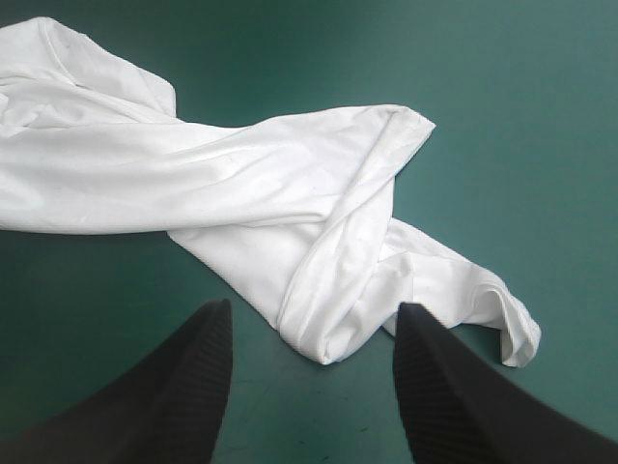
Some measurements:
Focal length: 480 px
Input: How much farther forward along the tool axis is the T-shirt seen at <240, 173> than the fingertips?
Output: The fingertips would draw even with the T-shirt seen at <240, 173> after a forward move of 0.287 meters.
